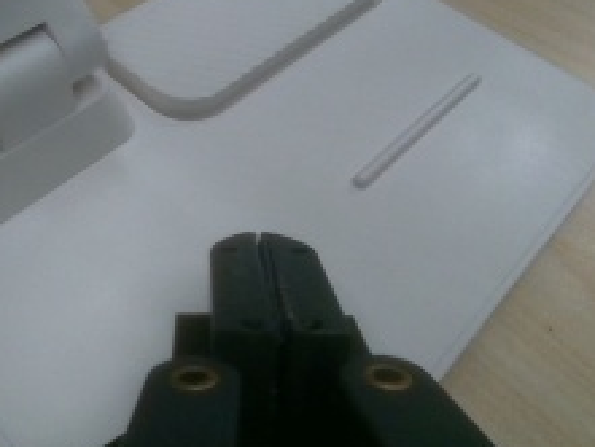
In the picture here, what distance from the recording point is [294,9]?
166 millimetres

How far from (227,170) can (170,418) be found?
3.20 inches

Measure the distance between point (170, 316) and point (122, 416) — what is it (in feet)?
0.070

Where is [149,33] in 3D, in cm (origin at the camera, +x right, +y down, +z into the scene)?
(-3.9, -5.0, 15.1)

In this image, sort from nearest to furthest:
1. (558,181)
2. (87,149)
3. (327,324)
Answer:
(327,324)
(87,149)
(558,181)

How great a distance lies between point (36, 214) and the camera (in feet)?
0.385

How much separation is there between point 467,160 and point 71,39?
0.095m

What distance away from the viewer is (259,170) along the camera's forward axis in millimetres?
136

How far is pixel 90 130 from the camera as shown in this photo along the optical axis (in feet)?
0.405

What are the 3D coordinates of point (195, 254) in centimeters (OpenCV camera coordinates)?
(-2.1, 0.6, 12.0)

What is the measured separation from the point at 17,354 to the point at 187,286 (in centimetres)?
3.5

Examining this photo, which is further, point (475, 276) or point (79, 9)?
point (475, 276)

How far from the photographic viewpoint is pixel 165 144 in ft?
0.443

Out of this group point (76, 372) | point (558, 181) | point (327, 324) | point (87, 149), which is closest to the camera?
point (327, 324)

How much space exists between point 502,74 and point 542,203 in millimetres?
44

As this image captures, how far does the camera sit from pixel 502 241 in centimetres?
13.8

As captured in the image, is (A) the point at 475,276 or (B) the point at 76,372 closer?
(B) the point at 76,372

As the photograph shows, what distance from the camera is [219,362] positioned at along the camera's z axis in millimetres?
70

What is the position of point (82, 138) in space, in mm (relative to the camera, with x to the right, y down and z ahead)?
(-47, -19, 122)

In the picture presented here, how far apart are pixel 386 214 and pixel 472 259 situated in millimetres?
20

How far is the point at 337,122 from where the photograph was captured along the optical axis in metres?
0.149

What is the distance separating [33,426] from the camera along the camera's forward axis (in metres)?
0.094

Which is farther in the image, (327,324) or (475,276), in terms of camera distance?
(475,276)
